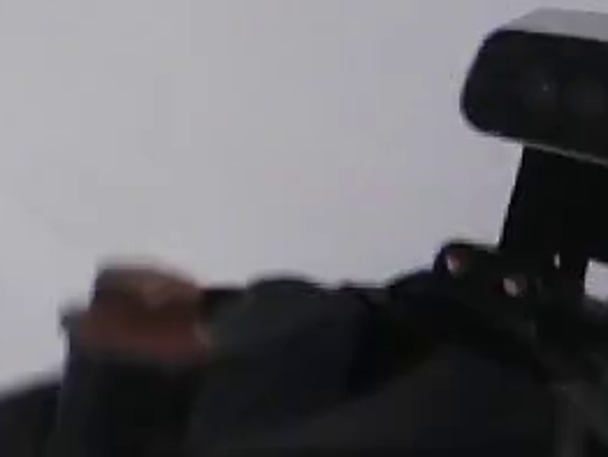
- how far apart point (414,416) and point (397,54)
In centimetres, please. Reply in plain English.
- The Euclidean distance from point (414,416) to point (397,54) measures 46.6 centimetres.
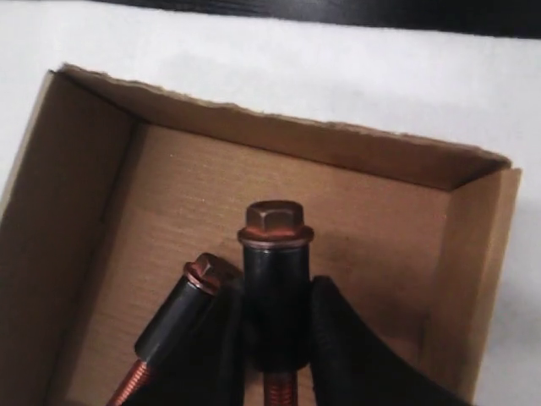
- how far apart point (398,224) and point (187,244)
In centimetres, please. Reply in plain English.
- The Euclidean distance from point (398,224) to point (187,244) measures 9.4 centimetres.
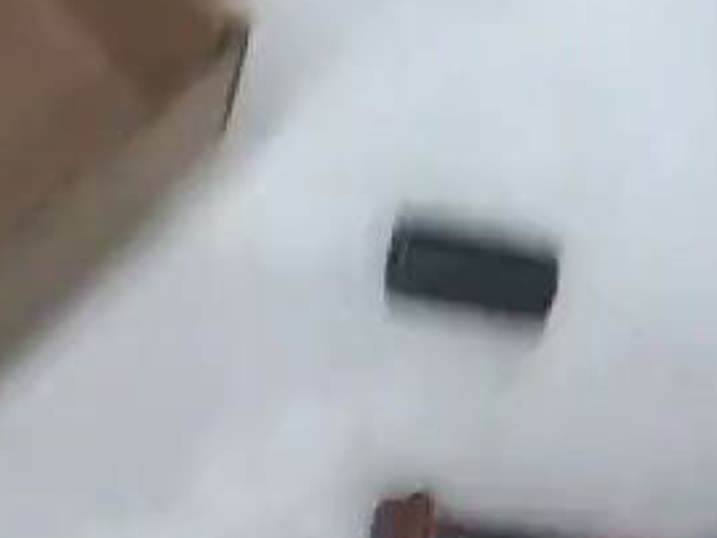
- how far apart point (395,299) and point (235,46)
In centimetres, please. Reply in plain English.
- The Euclidean distance from point (395,299) to point (235,46) measures 7.1 centimetres.
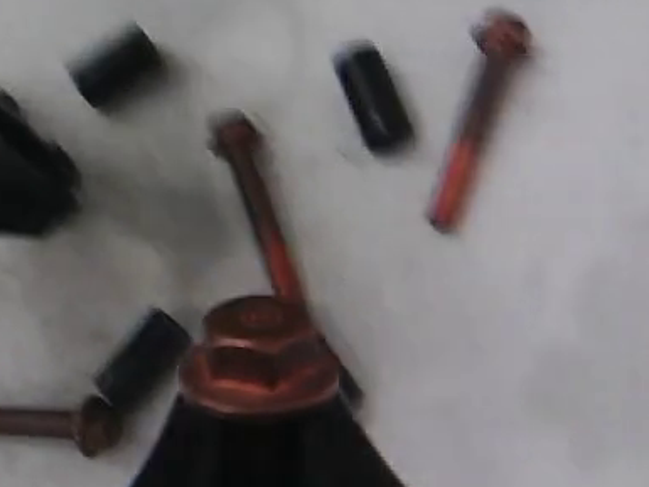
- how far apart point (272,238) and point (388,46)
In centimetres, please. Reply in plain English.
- The Euclidean distance from point (272,238) to point (388,46) measures 11.7 centimetres.
